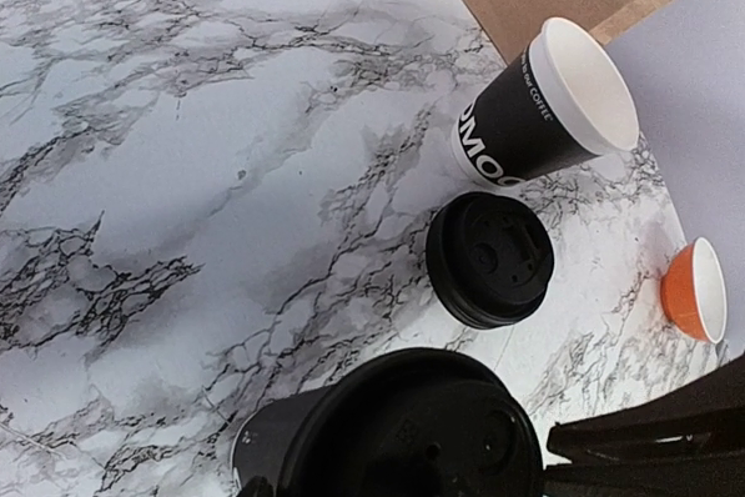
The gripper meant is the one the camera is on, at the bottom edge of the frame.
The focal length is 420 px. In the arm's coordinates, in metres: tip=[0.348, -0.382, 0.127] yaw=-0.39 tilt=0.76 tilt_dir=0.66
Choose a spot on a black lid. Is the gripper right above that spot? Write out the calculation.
Black lid: at (488, 245)
Going straight down, the gripper lands at: (357, 494)
Error right in the image ≈ 0.129 m
Error up in the image ≈ 0.099 m
Image right, in the arm's axes = (cos(yaw), sin(yaw)) = (cos(-0.39), sin(-0.39)) = (0.925, -0.380)
Image up, in the arm's axes = (-sin(yaw), cos(yaw)) = (0.380, 0.925)
Move = error right · image right + error up · image up = 0.129 · (0.925, -0.380) + 0.099 · (0.380, 0.925) = (0.157, 0.043) m
Target = tip + move = (0.348, -0.382) + (0.157, 0.043) = (0.505, -0.339) m
Distance to move = √(0.157² + 0.043²) = 0.163 m
Lined up (within 0.02 m)? 0.163 ≥ 0.02, so no
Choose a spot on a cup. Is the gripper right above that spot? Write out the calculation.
Cup: at (558, 110)
Going straight down, the gripper lands at: (357, 494)
Error right in the image ≈ 0.129 m
Error up in the image ≈ 0.157 m
Image right, in the arm's axes = (cos(yaw), sin(yaw)) = (cos(-0.39), sin(-0.39)) = (0.925, -0.380)
Image up, in the arm's axes = (-sin(yaw), cos(yaw)) = (0.380, 0.925)
Move = error right · image right + error up · image up = 0.129 · (0.925, -0.380) + 0.157 · (0.380, 0.925) = (0.179, 0.096) m
Target = tip + move = (0.348, -0.382) + (0.179, 0.096) = (0.527, -0.286) m
Distance to move = √(0.179² + 0.096²) = 0.203 m
Lined up (within 0.02 m)? 0.203 ≥ 0.02, so no
